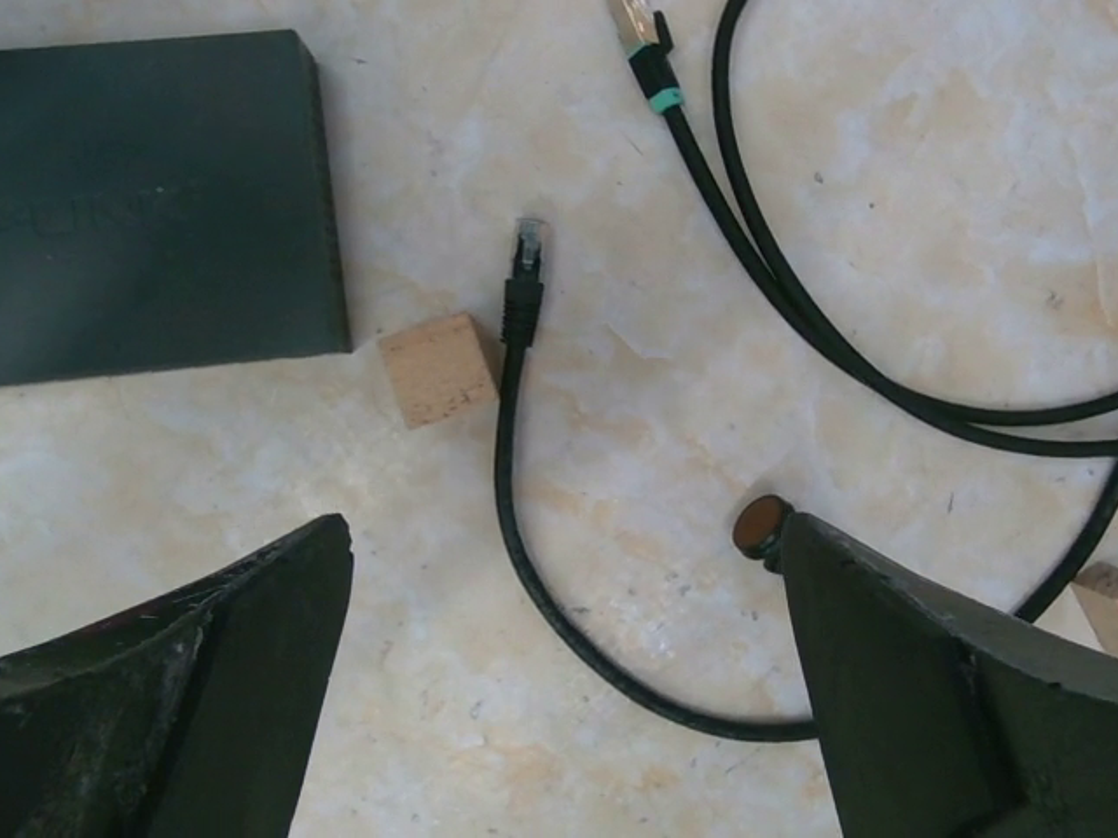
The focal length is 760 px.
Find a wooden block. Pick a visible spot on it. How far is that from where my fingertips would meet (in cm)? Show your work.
Where the fingertips would meet: pixel (565, 528), depth ≈ 14.9 cm
Wooden block: pixel (439, 367), depth ≈ 23.5 cm
Ahead = object depth - fingertip depth = 23.5 - 14.9 = 8.6 cm
Right of the fingertips ≈ -4.1 cm
Down from the fingertips ≈ -3.8 cm
Distance = √(ahead² + right² + down²) = √(8.6² + (-4.1)² + (-3.8)²) = 10.3 cm
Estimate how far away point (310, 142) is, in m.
0.232
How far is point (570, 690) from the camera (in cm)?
27.7
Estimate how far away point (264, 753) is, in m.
0.105
